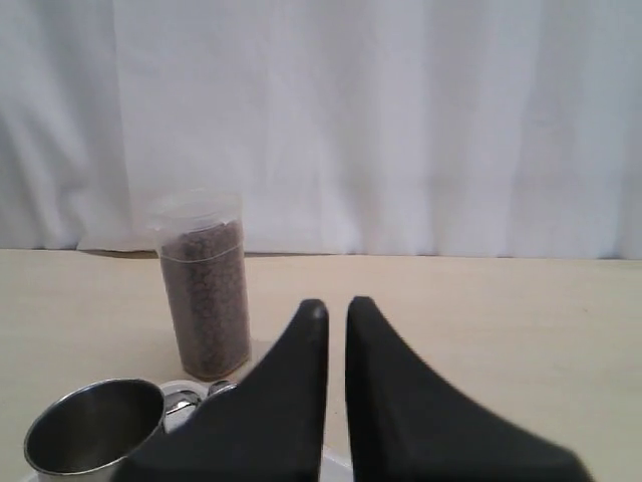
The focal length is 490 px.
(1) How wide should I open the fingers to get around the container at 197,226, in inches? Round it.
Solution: ~3in
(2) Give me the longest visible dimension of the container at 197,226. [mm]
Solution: ~186mm
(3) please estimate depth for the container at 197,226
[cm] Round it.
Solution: ~43cm
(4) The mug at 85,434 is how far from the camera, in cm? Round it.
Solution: ~35cm
